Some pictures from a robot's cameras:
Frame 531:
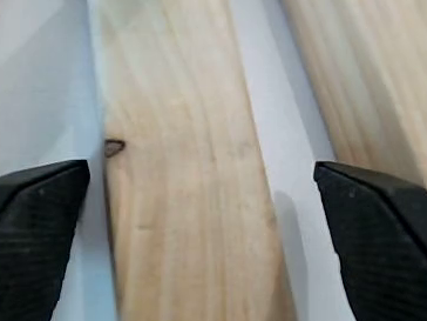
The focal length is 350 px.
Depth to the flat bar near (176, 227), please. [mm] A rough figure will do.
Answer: 85
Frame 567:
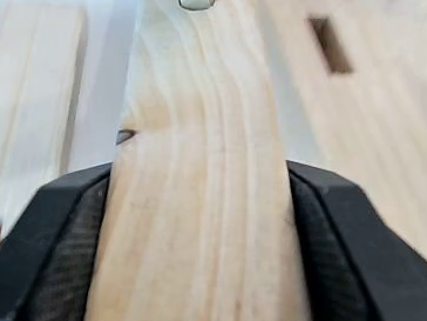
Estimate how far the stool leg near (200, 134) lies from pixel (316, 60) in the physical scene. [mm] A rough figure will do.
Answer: 105
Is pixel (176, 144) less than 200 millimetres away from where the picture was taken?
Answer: yes
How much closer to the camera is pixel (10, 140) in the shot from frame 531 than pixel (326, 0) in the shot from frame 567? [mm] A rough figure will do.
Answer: 101
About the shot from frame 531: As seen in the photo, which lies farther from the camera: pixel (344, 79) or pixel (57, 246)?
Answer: pixel (344, 79)
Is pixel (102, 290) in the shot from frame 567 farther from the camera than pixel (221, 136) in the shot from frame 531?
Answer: no
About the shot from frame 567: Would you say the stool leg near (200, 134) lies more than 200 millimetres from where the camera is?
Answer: no
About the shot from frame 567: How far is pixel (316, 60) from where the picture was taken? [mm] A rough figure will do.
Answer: 173
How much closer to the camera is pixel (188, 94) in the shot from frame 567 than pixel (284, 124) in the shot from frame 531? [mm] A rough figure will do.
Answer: 25
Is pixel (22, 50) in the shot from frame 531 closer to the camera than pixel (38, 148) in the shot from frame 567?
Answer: yes
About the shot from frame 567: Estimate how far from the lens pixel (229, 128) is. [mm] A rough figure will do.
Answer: 94
